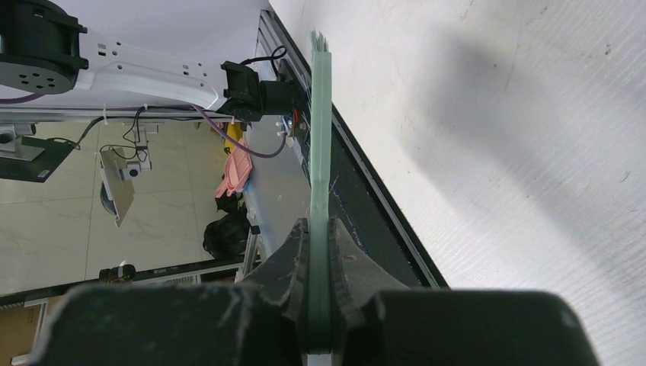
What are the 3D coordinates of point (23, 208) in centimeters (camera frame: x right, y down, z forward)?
(-235.6, 17.7, 255.4)

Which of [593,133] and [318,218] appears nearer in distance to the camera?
[318,218]

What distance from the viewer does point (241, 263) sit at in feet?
9.282

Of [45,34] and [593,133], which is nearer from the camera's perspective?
[593,133]

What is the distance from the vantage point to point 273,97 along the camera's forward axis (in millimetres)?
598

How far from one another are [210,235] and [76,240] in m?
1.018

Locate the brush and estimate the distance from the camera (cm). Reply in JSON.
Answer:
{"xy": [320, 152], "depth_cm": 13.0}

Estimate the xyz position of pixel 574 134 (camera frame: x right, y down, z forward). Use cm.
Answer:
(15.8, -3.2, 20.5)

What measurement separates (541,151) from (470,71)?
90 mm

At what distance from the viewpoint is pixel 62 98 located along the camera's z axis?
30.36 inches

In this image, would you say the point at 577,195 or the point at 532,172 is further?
the point at 532,172

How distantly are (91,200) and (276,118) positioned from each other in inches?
109.16

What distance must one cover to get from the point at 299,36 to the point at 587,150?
50.5 cm

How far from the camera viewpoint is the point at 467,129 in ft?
0.913

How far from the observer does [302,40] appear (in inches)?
22.71

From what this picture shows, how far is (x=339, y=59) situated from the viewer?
1.530 ft

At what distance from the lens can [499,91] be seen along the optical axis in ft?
0.818

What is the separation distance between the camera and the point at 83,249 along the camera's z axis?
2538 mm
